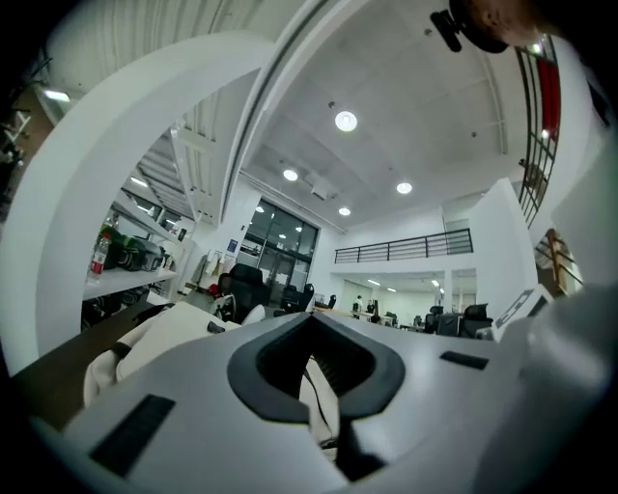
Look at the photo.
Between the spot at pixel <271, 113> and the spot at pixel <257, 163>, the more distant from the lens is the spot at pixel <257, 163>.
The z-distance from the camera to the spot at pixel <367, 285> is 24.5 feet.
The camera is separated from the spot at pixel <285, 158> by 17.9 feet.
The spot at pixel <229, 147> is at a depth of 4.9 feet.
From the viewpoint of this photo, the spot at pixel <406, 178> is 15.5 feet away.
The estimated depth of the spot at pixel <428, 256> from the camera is 13.7 feet.
